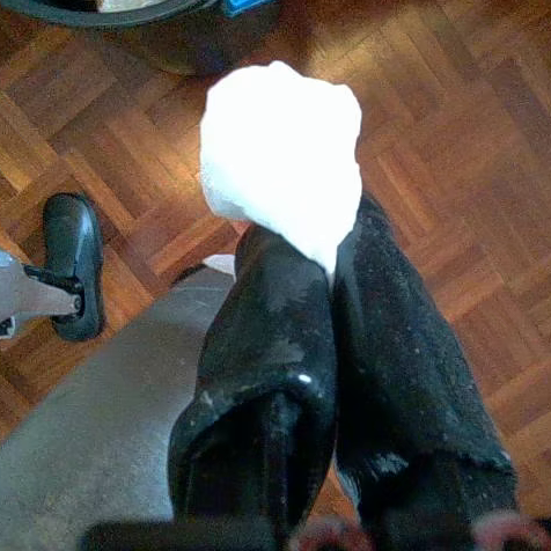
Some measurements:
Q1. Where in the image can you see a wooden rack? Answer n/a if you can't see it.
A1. n/a

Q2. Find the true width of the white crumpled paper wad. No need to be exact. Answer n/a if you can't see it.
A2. Close to 1 in.

